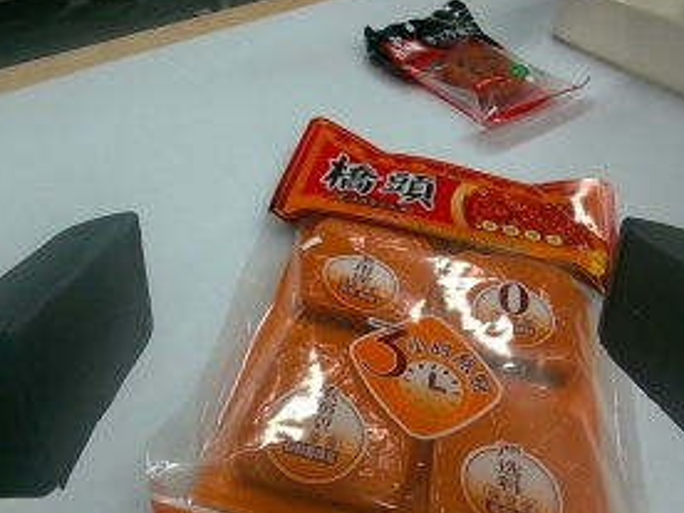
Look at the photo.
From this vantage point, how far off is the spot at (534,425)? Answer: Roughly 199 millimeters from the viewpoint.
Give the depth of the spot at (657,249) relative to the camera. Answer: Somewhere near 82 millimeters.
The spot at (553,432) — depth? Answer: 198 millimeters from the camera.
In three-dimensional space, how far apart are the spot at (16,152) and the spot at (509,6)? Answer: About 454 millimeters, straight-line.
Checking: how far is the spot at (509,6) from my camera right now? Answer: 530 millimeters, roughly.
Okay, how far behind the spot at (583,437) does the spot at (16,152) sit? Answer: It's 128 millimeters farther away.
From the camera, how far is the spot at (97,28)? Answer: Around 1847 millimeters.
